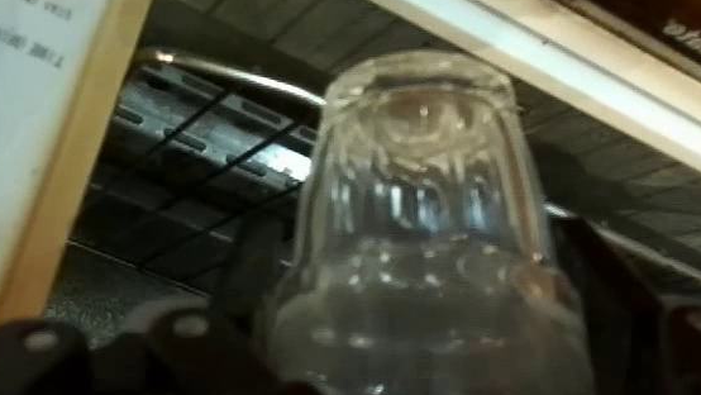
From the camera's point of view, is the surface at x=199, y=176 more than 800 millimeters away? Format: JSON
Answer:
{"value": false}
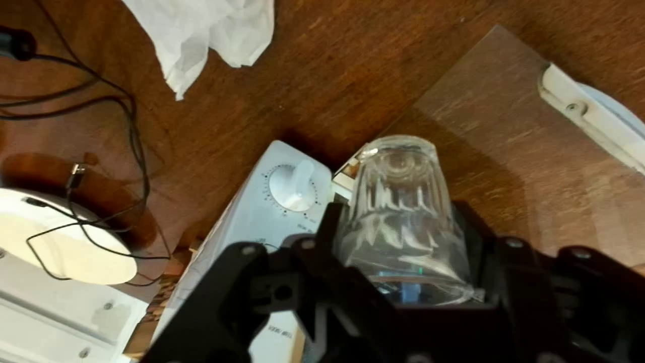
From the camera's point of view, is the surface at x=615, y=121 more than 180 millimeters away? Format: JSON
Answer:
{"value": true}
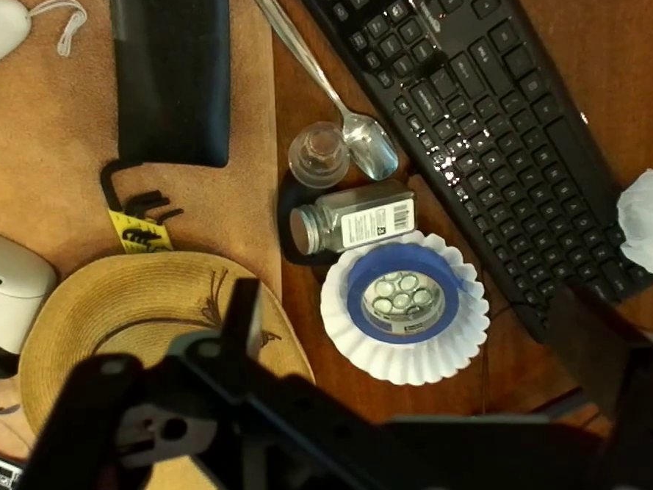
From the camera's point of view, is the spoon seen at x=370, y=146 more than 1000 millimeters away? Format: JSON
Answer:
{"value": false}
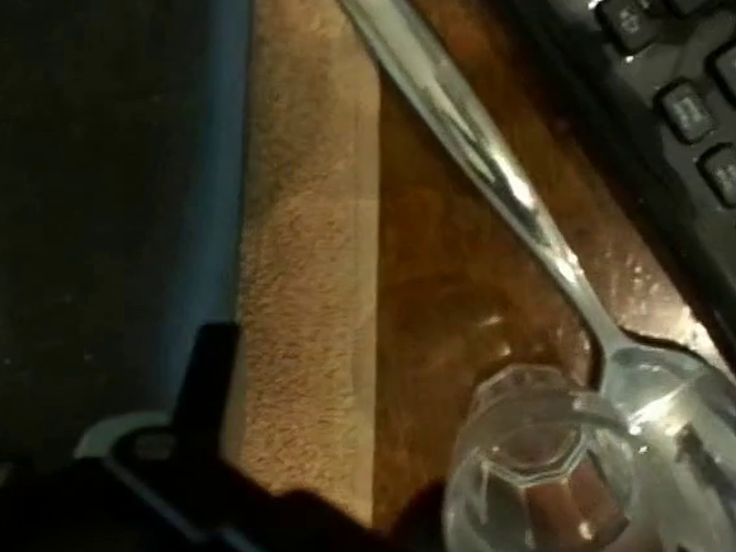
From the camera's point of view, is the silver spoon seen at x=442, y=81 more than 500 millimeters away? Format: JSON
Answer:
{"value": false}
